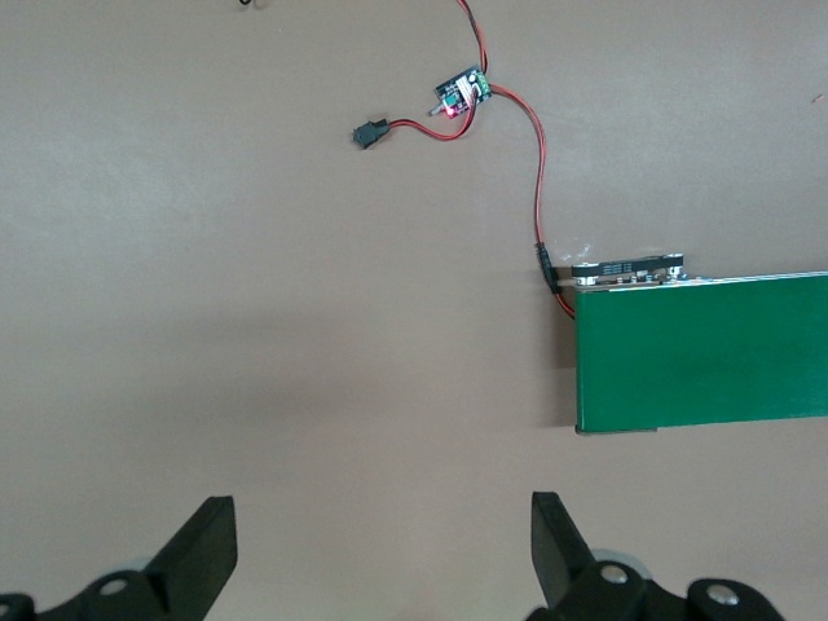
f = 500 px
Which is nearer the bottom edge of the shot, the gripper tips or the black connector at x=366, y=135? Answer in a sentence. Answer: The gripper tips are nearer the bottom of the shot than the black connector at x=366, y=135.
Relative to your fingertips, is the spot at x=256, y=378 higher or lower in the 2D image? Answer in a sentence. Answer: The spot at x=256, y=378 is higher in the 2D image.
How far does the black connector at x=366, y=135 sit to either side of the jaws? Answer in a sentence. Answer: The horizontal offset in the image from the tool tip to the black connector at x=366, y=135 is 0.044 m left.
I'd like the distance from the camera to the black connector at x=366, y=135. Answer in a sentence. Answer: The range from the camera to the black connector at x=366, y=135 is 0.522 m.
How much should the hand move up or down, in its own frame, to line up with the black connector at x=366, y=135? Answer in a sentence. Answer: The end-effector-frame vertical offset from the gripper line to the black connector at x=366, y=135 comes out to 0.219 m up.
